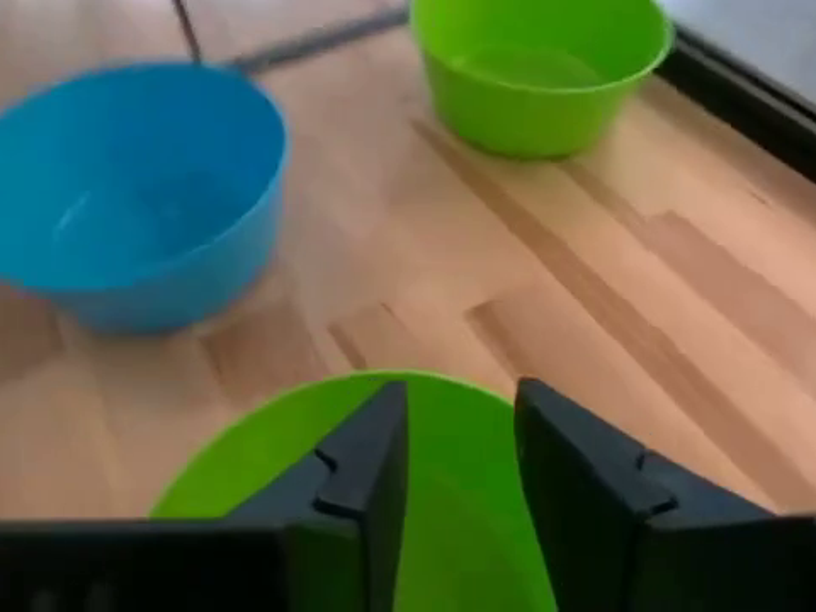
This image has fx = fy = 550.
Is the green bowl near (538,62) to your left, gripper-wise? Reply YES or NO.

NO

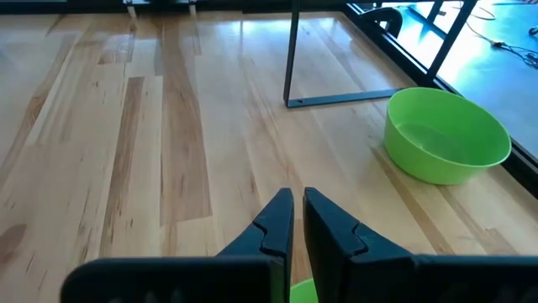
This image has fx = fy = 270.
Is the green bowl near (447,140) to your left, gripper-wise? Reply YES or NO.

NO

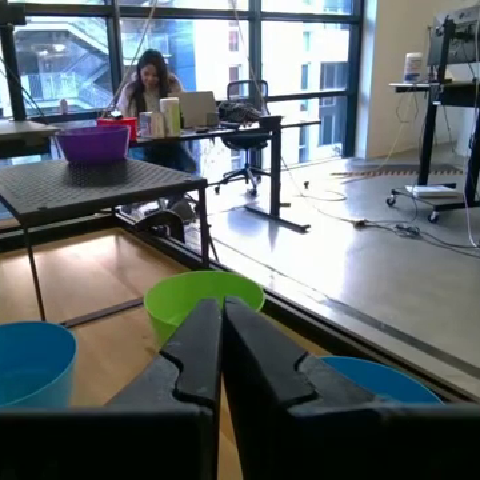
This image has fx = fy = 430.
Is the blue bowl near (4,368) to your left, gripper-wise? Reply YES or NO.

YES

